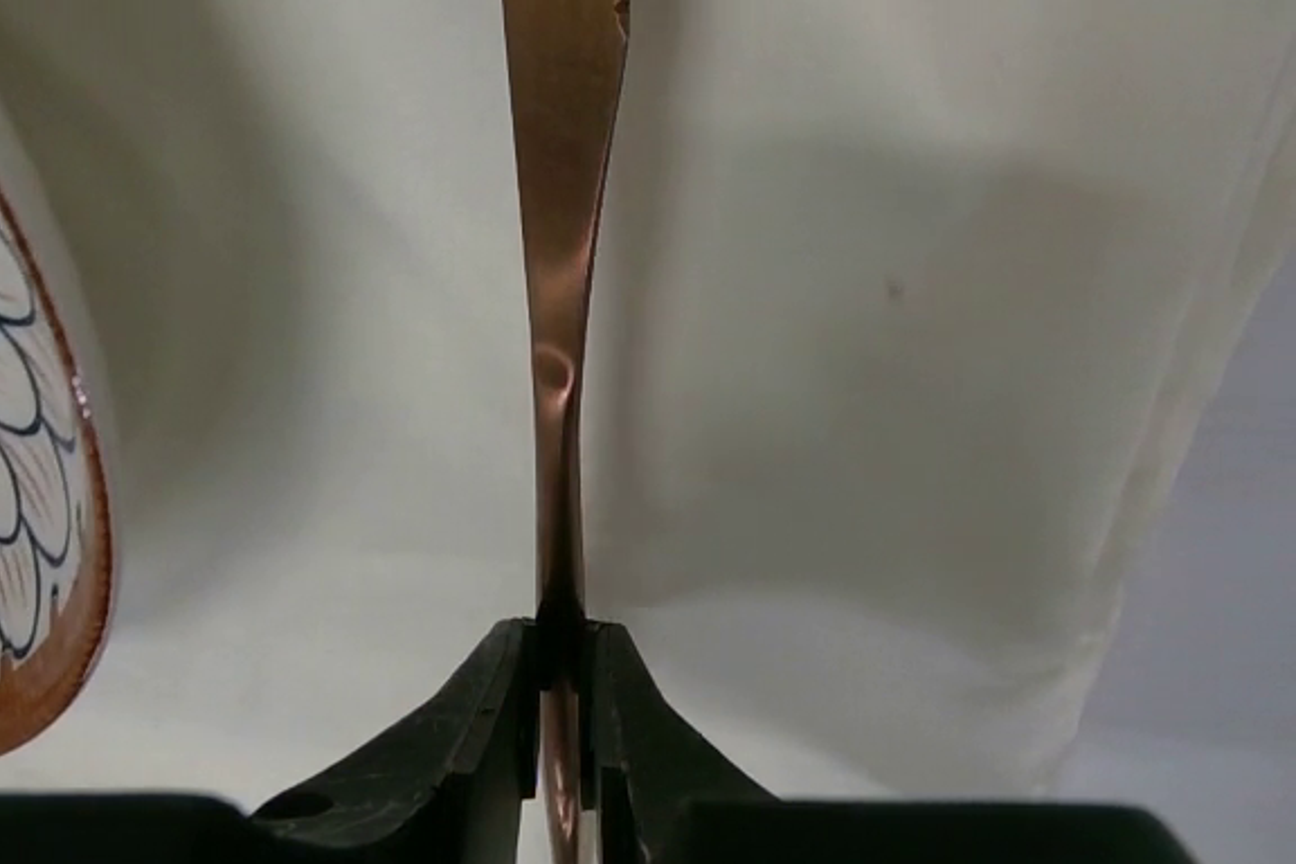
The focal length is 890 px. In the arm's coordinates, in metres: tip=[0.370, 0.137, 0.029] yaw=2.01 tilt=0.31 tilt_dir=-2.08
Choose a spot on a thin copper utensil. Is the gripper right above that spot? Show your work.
Thin copper utensil: at (563, 39)
Spot straight below the gripper: (561, 642)
Gap right in the picture ≈ 0.004 m
Gap up in the picture ≈ 0.091 m
Picture right, in the arm's axes = (cos(yaw), sin(yaw)) = (cos(2.01), sin(2.01)) = (-0.425, 0.905)
Picture up, in the arm's axes = (-sin(yaw), cos(yaw)) = (-0.905, -0.425)
Move = gap right × picture right + gap up × picture up = 0.004 × (-0.425, 0.905) + 0.091 × (-0.905, -0.425) = (-0.084, -0.035) m
New position = tip + move = (0.370, 0.137) + (-0.084, -0.035) = (0.286, 0.102) m
Distance to move = √((-0.084)² + (-0.035)²) = 0.091 m
Lined up (within 0.02 m)? 0.091 ≥ 0.02, so no
